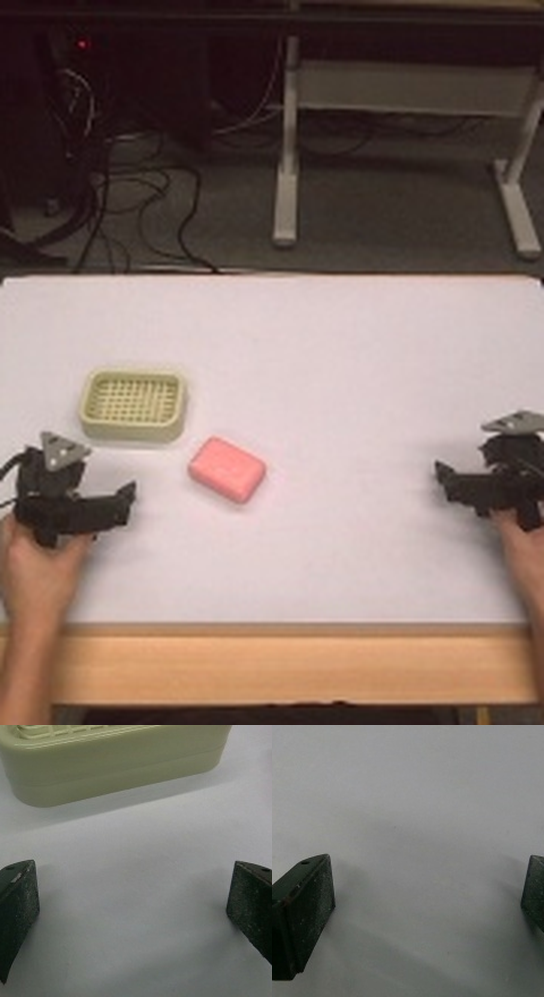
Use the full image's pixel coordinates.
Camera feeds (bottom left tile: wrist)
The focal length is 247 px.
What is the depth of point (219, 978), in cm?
8.9
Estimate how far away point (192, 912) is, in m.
0.10
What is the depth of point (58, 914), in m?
0.10
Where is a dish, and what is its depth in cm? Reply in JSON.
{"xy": [112, 761], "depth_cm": 11.5}
